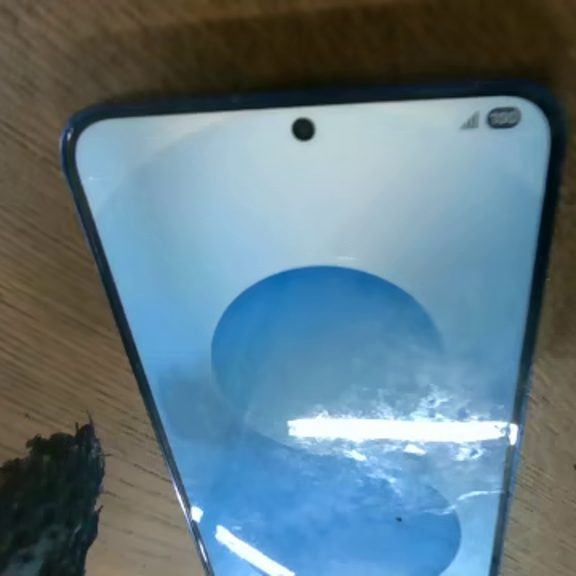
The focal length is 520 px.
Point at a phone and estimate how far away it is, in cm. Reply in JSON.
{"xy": [316, 223], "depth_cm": 8.7}
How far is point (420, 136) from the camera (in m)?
0.080
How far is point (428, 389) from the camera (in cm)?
10.5
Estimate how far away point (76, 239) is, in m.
0.098
